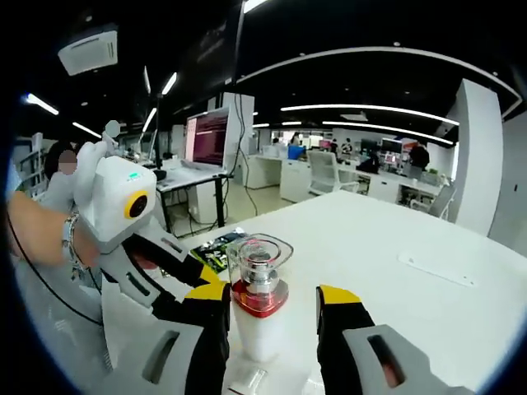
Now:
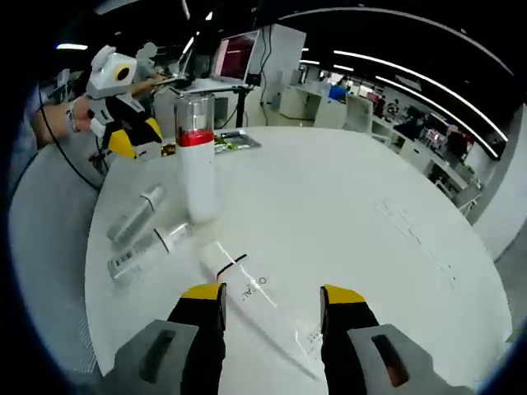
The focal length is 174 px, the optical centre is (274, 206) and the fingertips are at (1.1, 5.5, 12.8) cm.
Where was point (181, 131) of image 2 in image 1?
[255, 303]
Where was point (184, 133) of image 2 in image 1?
[262, 308]
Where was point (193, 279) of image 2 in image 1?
out of view
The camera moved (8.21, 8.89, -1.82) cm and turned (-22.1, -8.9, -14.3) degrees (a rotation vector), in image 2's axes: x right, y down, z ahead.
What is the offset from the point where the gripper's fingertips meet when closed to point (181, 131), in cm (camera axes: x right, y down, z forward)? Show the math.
In image 1: (255, 303)
Lens distortion: too large to triangulate
Depth by eye ≈ 13.9 cm
Right of the camera ≈ -8.9 cm
Down from the camera ≈ -7.2 cm
Offset = (right, down, depth) - fingertips = (-8.9, -7.2, 13.9) - (1.1, 5.5, 12.8) = (-10.0, -12.7, 1.1) cm
Between the fingers? no
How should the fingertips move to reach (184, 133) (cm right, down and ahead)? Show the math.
In image 1: (262, 308)
Lens distortion: too large to triangulate
Depth by eye ≈ 13.9 cm
Right of the camera ≈ -8.5 cm
Down from the camera ≈ -6.9 cm
Offset = (right, down, depth) - fingertips = (-8.5, -6.9, 13.9) - (1.1, 5.5, 12.8) = (-9.6, -12.4, 1.1) cm
Between the fingers? no
